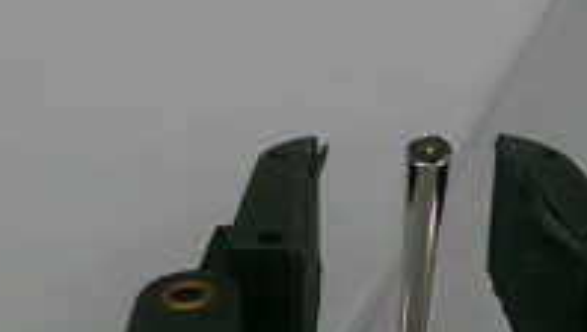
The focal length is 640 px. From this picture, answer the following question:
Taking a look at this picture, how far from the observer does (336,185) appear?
0.561 ft

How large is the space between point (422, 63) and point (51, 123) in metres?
0.115

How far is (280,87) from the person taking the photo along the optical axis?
0.651 ft

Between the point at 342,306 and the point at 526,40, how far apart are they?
4.38 inches

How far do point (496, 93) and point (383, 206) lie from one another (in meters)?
0.054

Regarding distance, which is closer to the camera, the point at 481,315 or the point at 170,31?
the point at 481,315

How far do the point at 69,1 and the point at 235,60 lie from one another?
7.5 cm

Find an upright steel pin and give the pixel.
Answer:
(419, 250)

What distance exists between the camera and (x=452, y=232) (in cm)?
15.7

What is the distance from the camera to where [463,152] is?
0.173 metres

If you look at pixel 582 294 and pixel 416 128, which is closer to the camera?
pixel 582 294

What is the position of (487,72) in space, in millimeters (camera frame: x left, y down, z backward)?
(-60, -29, -194)

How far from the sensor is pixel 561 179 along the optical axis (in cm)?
8.6

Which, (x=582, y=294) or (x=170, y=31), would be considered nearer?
(x=582, y=294)

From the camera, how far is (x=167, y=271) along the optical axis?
15.9 centimetres

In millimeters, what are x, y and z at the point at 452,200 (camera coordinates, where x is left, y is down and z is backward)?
(-41, 9, -164)

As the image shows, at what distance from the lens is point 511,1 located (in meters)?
0.215

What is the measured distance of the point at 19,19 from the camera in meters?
0.236
